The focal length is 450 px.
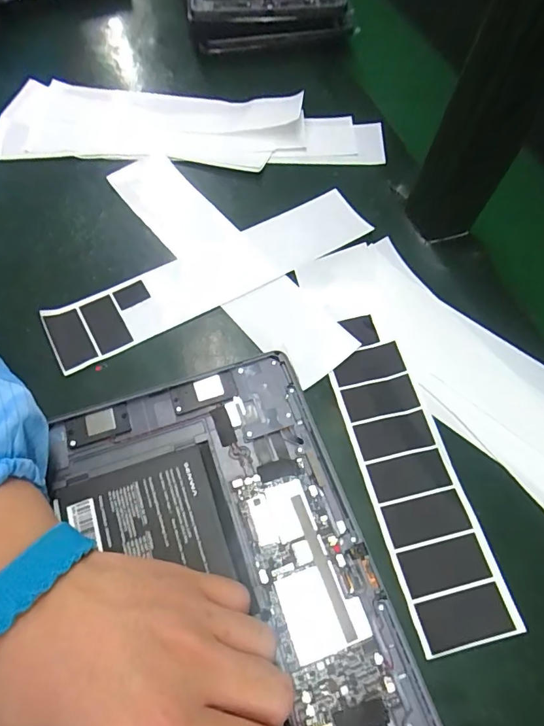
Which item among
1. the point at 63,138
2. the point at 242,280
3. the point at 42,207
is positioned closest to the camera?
the point at 242,280

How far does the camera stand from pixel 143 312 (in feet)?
1.113

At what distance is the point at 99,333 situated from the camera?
327 millimetres

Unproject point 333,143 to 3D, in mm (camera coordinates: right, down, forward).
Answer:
(59, -212, 431)

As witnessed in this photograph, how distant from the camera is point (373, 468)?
286 mm

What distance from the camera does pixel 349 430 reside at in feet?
0.980

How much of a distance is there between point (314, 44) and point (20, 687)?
0.604 metres

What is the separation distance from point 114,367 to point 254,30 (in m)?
0.410

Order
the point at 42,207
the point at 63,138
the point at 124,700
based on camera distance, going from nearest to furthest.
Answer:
the point at 124,700
the point at 42,207
the point at 63,138

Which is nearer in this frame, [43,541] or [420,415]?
[43,541]

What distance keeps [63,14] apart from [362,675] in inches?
29.74

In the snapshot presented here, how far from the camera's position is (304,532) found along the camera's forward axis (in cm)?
24.3

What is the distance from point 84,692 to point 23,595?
1.59 inches

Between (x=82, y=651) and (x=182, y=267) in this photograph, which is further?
(x=182, y=267)

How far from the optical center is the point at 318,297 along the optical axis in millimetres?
342

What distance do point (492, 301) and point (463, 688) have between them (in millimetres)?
321

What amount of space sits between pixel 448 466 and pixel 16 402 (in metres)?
0.253

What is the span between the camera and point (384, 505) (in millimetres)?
276

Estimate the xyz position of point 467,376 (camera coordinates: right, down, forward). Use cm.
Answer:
(13.7, 0.9, 31.5)

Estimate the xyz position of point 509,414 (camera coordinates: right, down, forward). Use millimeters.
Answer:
(160, 35, 303)

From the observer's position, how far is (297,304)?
0.339 m

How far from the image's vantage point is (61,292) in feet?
1.136

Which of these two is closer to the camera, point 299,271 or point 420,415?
point 420,415
